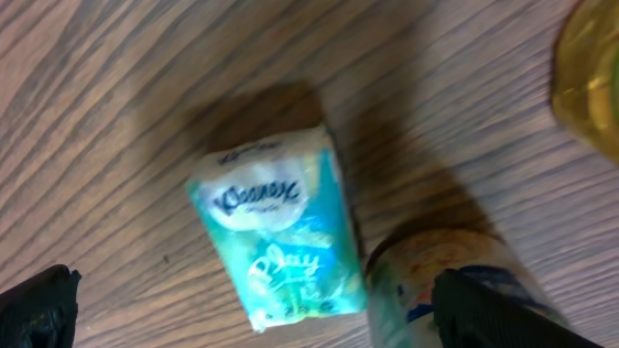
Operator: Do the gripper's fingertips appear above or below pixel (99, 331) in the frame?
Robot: above
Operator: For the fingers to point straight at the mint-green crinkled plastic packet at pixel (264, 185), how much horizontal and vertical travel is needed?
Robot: right: 0.0 centimeters, up: 1.2 centimeters
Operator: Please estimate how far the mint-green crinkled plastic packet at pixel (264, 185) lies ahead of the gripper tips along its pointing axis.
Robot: 3.4 centimeters
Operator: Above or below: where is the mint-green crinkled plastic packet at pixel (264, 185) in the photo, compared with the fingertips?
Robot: above
